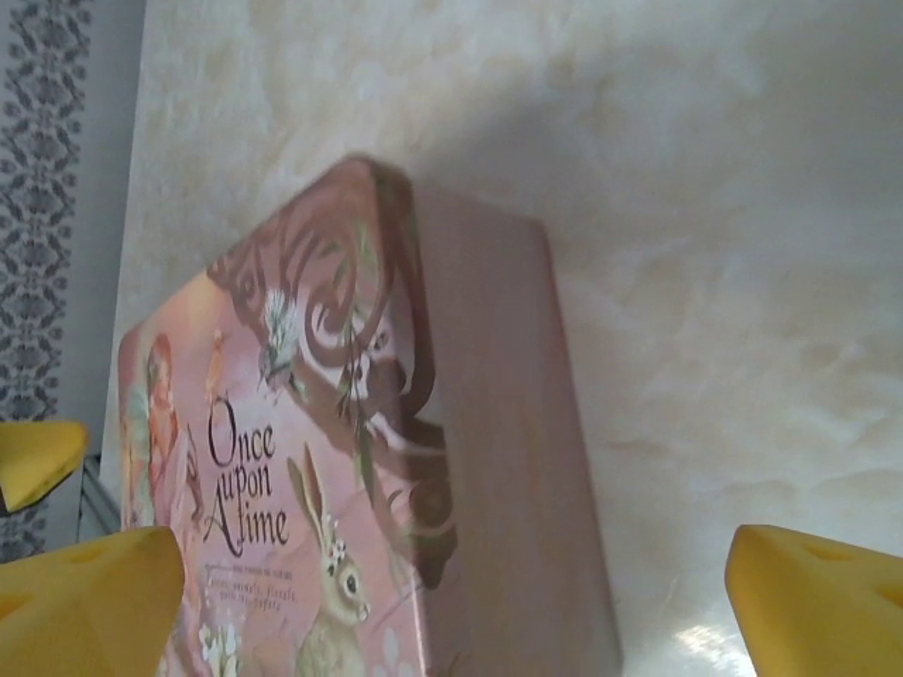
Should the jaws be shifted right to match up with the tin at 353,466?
No.
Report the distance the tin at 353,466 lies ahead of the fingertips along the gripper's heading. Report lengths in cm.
5.2 cm.
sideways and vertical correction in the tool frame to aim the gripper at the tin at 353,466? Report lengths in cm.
Left: 2.7 cm / down: 2.2 cm.
